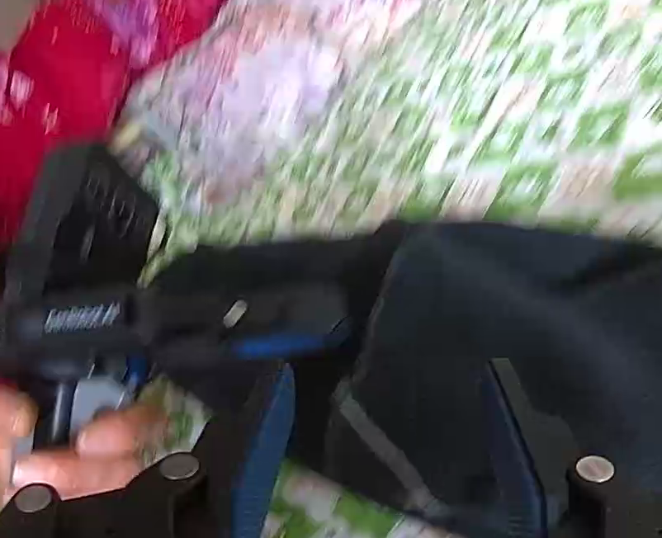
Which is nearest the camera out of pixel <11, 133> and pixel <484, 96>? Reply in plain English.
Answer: Of pixel <11, 133> and pixel <484, 96>, nearest the camera position is pixel <484, 96>.
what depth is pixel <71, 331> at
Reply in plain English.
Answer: Measured from the camera, pixel <71, 331> is 166 mm away.
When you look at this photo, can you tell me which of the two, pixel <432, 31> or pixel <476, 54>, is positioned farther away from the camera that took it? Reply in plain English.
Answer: Comparing pixel <476, 54> and pixel <432, 31>, the more distant object is pixel <432, 31>.
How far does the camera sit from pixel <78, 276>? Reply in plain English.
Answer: The camera's distance to pixel <78, 276> comes out to 215 mm.
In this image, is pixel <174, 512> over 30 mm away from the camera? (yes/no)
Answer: yes
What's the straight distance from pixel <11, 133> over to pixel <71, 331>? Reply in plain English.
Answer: The actual distance between pixel <11, 133> and pixel <71, 331> is close to 470 mm.
